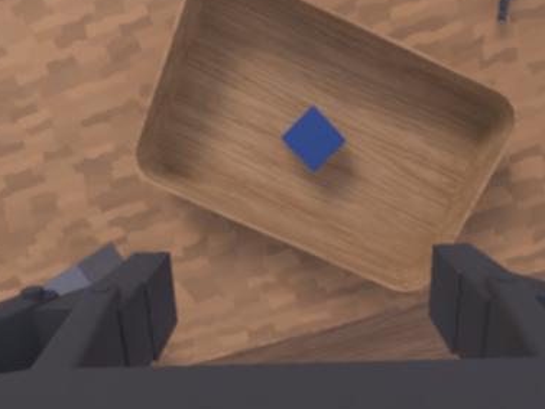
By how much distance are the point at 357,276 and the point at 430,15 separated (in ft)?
0.774

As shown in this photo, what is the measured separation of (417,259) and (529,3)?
0.231m

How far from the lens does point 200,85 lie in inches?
16.14

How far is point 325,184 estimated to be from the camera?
41.6 cm

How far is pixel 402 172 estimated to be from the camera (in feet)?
1.338

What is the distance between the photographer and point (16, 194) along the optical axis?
1.476ft

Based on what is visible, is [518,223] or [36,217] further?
[36,217]

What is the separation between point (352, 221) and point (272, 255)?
3.23 inches

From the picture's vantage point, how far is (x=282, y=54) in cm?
39.8

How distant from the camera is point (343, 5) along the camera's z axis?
38.9 cm

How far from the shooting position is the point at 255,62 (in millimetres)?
402

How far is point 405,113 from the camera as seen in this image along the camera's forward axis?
0.398m

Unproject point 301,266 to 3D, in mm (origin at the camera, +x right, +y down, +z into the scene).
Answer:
(28, 60, 437)

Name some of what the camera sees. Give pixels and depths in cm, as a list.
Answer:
- bin (362, 84): 39.7 cm
- block (312, 139): 37.7 cm

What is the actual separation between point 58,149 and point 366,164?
0.928ft

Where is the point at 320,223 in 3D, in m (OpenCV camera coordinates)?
(0.045, 0.018, 0.424)
